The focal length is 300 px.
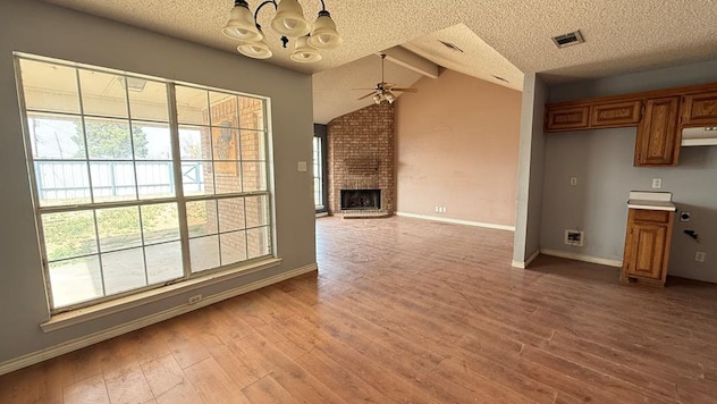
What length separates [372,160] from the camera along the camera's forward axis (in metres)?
7.85

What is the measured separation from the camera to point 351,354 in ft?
6.97

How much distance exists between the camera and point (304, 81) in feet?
11.4

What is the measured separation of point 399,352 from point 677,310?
2671mm

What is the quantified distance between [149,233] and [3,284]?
33.8 inches

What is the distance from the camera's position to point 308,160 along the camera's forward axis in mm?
3635

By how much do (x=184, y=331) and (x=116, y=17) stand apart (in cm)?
243

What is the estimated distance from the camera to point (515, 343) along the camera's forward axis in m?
2.24

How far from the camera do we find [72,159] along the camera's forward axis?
7.19 ft

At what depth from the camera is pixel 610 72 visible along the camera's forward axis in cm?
350

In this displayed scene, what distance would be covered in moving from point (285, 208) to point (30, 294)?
6.78 ft

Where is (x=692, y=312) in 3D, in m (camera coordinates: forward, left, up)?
(2.67, -2.99, -0.99)

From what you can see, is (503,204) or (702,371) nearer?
(702,371)

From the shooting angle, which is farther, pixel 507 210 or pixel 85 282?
pixel 507 210

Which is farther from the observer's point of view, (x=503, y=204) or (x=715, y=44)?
(x=503, y=204)

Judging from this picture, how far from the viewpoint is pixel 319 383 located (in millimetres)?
1856

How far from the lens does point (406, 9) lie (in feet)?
6.87

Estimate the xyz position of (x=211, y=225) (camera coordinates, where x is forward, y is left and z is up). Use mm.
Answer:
(2981, 1471, -233)

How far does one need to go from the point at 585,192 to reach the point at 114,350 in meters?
5.33

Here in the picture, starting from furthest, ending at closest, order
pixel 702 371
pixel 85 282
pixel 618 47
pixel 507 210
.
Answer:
1. pixel 507 210
2. pixel 618 47
3. pixel 85 282
4. pixel 702 371

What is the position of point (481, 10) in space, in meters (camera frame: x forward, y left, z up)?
(2.10, -0.87, 1.35)

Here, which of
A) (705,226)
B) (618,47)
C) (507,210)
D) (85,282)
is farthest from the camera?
(507,210)

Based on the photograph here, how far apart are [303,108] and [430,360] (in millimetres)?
2867
